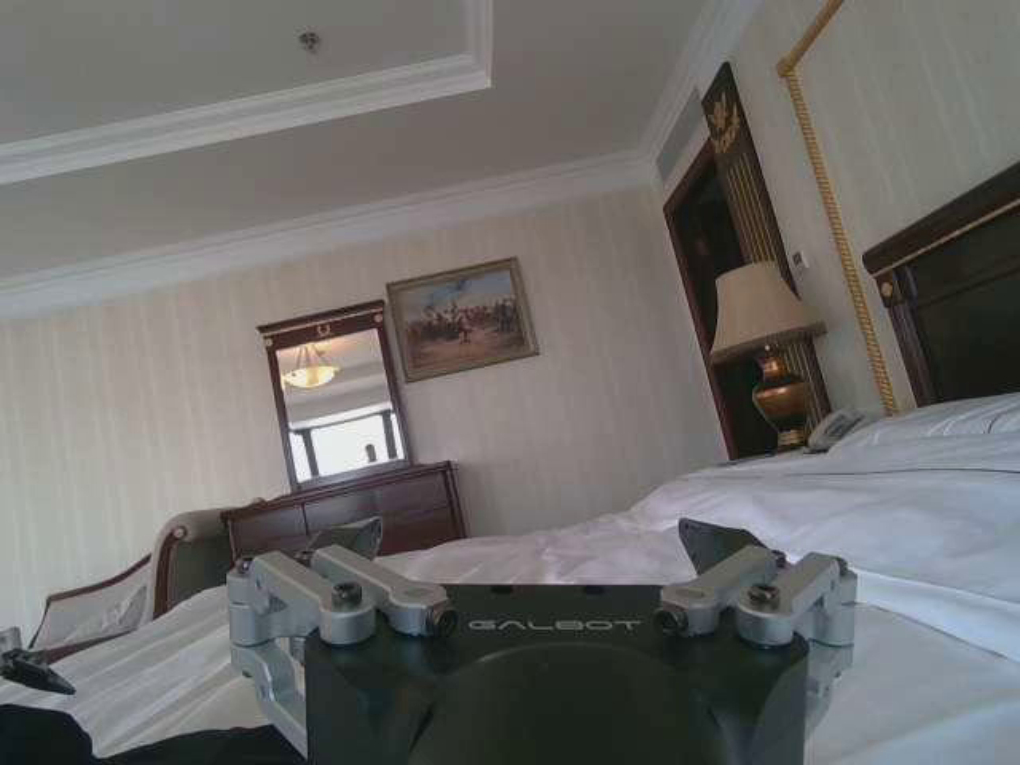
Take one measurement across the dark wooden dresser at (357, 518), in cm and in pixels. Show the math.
True size ≈ 112.4 cm
Edge pixels: (229, 541), (458, 500)
Apparent size = √((458 − 229)² + (541 − 500)²) = 233 px
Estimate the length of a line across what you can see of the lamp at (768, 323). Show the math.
True size ≈ 56.8 cm
Edge pixels: (762, 415), (772, 264)
Apparent size = √((772 − 762)² + (415 − 264)²) = 151 px
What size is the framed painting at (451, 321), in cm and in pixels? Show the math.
True size ≈ 77.0 cm
Edge pixels: (397, 333), (526, 305)
Apparent size = √((526 − 397)² + (333 − 305)²) = 132 px
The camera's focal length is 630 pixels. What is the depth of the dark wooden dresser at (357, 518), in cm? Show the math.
Distance from the camera = focal length × true size / apparent size = 630 × 112.4 / 233 = 303.9 cm
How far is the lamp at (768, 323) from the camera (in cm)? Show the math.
Distance from the camera = focal length × true size / apparent size = 630 × 56.8 / 151 = 237.0 cm
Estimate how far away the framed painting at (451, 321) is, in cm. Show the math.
Distance from the camera = focal length × true size / apparent size = 630 × 77.0 / 132 = 367.5 cm
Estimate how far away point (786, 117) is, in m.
2.30
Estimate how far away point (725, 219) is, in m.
3.35
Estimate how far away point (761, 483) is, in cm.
91.2
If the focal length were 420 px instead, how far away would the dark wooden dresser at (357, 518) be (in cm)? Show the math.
Distance from the camera = focal length × true size / apparent size = 420 × 112.4 / 233 = 202.6 cm
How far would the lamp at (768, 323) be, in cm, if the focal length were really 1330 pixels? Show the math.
Distance from the camera = focal length × true size / apparent size = 1330 × 56.8 / 151 = 500.3 cm
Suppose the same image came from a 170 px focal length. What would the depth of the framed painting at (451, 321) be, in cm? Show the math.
Distance from the camera = focal length × true size / apparent size = 170 × 77.0 / 132 = 99.2 cm
